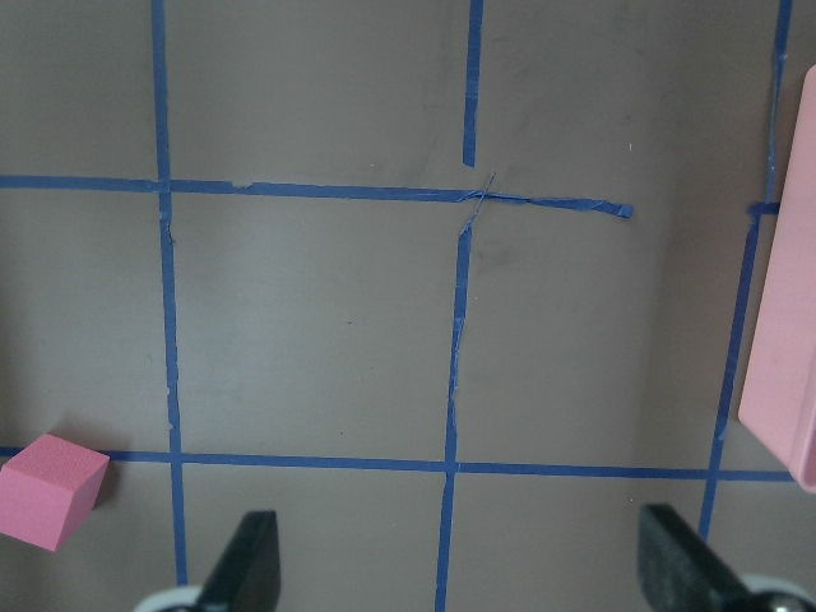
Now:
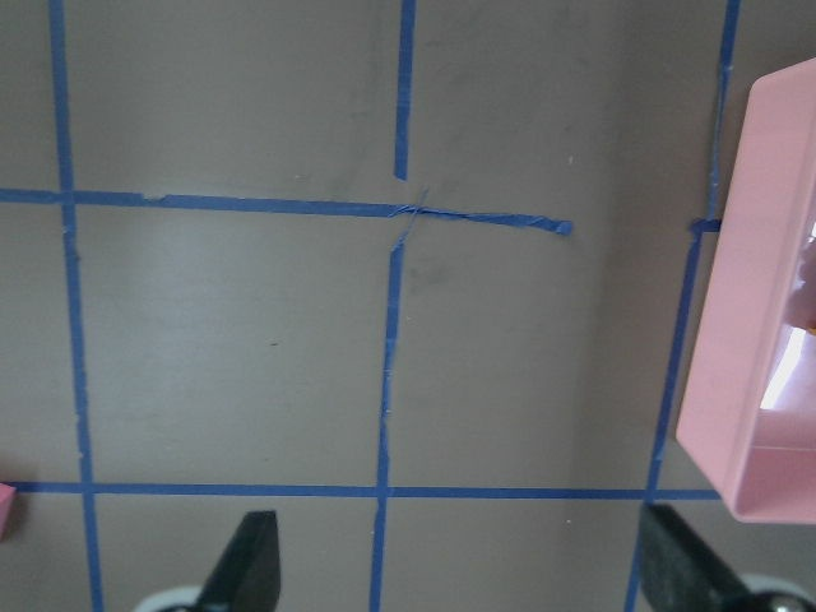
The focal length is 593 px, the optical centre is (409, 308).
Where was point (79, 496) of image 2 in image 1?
[168, 465]
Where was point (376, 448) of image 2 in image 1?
[443, 423]
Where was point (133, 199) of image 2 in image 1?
[223, 187]
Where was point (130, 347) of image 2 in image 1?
[218, 325]
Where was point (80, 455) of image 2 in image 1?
[170, 427]
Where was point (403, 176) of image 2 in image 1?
[471, 163]
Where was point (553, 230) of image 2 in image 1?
[615, 213]
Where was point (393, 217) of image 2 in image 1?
[461, 202]
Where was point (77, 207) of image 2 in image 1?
[172, 194]
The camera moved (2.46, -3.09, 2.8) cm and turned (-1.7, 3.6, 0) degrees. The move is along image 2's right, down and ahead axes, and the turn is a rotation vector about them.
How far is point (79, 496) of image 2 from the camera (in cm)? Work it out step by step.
In image 1: (168, 465)
Lens distortion: small
Without the rotation = (168, 465) rotated by (1.7, -3.6, 0) degrees = (125, 450)
Disparity in x = 125 - 79 = 46 px
Pixels from centre = 125 - 409 = -284 px
Depth = (focal length * move right - pixels from centre * move ahead) / disparity = (593 * 2.46 - (-284) * 2.8) / 46 = (1458.78 - (-795.2)) / 46 = 2253.98 / 46 = 49.0 cm
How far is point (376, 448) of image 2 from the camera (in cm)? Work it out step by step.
In image 1: (443, 423)
Lens distortion: small
Without the rotation = (443, 423) rotated by (1.7, -3.6, 0) degrees = (406, 405)
Disparity in y = 405 - 448 = -43 px
Pixels from centre = 405 - 308 = 97 px
Depth = (focal length * move down - pixels from centre * move ahead) / disparity = (593 * (-3.09) - 97 * 2.8) / (-43) = (-1832.37 - 271.6) / (-43) = -2103.97 / (-43) = 48.9 cm
